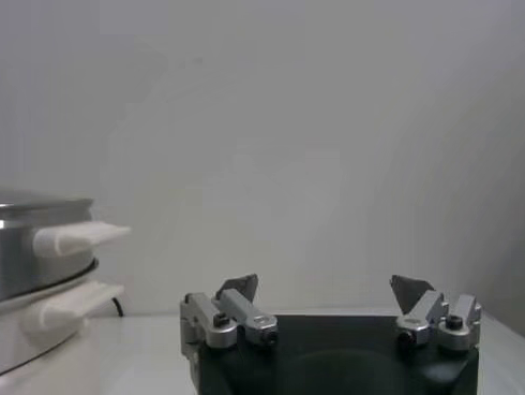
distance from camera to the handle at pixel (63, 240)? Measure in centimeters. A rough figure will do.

around 30 centimeters

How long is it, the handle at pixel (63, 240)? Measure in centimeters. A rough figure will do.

around 9 centimeters

